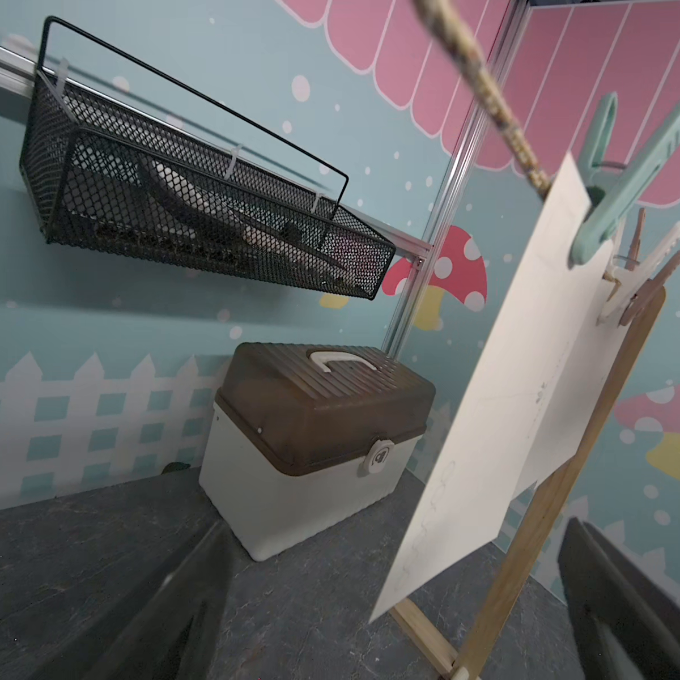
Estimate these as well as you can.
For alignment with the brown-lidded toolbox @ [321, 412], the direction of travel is left.
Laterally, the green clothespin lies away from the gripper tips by 7.3cm right.
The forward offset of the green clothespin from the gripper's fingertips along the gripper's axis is 6.8cm.
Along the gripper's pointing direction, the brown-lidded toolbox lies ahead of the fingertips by 29.9cm.
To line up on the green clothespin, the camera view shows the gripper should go up.
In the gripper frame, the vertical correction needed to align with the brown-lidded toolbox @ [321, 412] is 19.7cm down.
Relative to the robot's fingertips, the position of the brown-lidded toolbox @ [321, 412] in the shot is higher.
